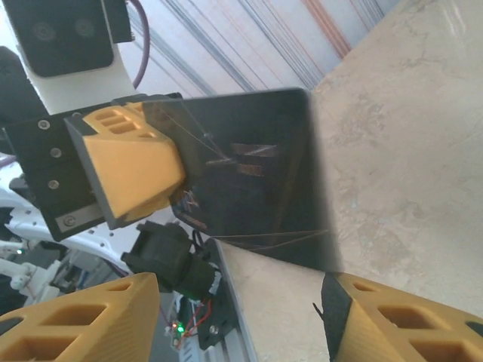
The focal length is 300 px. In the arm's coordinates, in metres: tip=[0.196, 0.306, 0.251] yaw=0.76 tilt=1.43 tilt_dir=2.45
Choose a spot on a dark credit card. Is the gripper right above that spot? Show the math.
Dark credit card: pixel (249, 174)
Spot straight below the gripper: below the picture
Error right in the picture ≈ 0.023 m
Error up in the picture ≈ 0.015 m
Picture right, in the arm's axes = (cos(yaw), sin(yaw)) = (cos(0.76), sin(0.76)) = (0.725, 0.689)
Picture up, in the arm's axes = (-sin(yaw), cos(yaw)) = (-0.689, 0.725)
Move = error right · picture right + error up · picture up = 0.023 · (0.725, 0.689) + 0.015 · (-0.689, 0.725) = (0.006, 0.027) m
New position = tip + move = (0.196, 0.306) + (0.006, 0.027) = (0.202, 0.333) m
Length of the move = √(0.006² + 0.027²) = 0.028 m
Lined up (within 0.02 m)? 0.028 ≥ 0.02, so no
